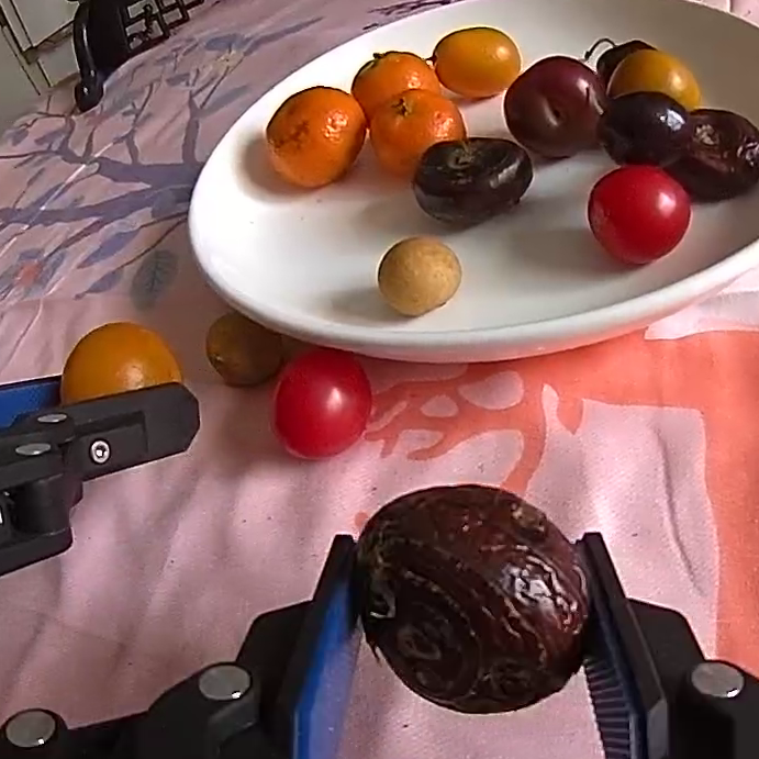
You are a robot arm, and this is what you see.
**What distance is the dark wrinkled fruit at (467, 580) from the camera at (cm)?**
9.4 cm

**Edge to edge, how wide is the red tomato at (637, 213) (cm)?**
3.0 cm

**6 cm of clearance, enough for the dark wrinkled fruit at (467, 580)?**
yes

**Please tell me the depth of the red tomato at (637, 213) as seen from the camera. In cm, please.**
19.1 cm

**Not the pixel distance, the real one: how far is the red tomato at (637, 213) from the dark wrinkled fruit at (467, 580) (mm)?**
134 mm

